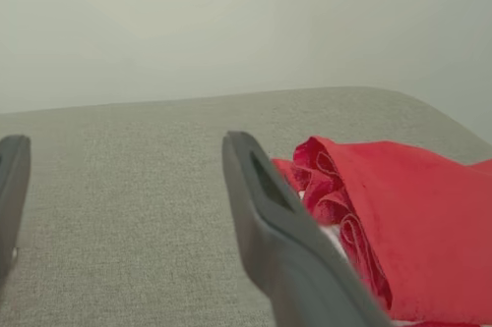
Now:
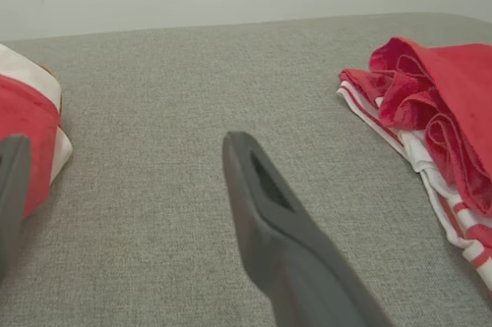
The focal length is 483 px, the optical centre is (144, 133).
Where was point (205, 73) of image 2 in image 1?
[147, 160]
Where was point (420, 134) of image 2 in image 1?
[336, 230]
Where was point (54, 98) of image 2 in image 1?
out of view
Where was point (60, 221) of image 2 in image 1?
out of view
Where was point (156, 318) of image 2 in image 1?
out of view
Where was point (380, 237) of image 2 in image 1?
out of view
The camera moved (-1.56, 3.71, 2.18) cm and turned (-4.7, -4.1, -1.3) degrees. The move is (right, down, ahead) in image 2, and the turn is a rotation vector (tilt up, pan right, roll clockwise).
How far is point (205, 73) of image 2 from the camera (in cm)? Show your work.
In image 1: (147, 160)
Lens distortion: small
Without the rotation = (147, 160) rotated by (4.7, 4.1, 1.3) degrees = (181, 121)
Disparity in y = 121 − 73 = 48 px
Pixels from centre = 121 − 133 = -12 px
Depth = (focal length × move down − pixels from centre × move ahead) ÷ disparity = (483 × 3.71 − (-12) × 2.18) ÷ 48 = (1791.93 − (-26.16)) ÷ 48 = 1818.09 ÷ 48 = 37.9 cm
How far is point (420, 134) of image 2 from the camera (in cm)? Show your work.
In image 1: (336, 230)
Lens distortion: small
Without the rotation = (336, 230) rotated by (4.7, 4.1, 1.3) degrees = (372, 197)
Disparity in y = 197 − 134 = 63 px
Pixels from centre = 197 − 133 = 64 px
Depth = (focal length × move down − pixels from centre × move ahead) ÷ disparity = (483 × 3.71 − 64 × 2.18) ÷ 63 = (1791.93 − 139.52) ÷ 63 = 1652.41 ÷ 63 = 26.2 cm
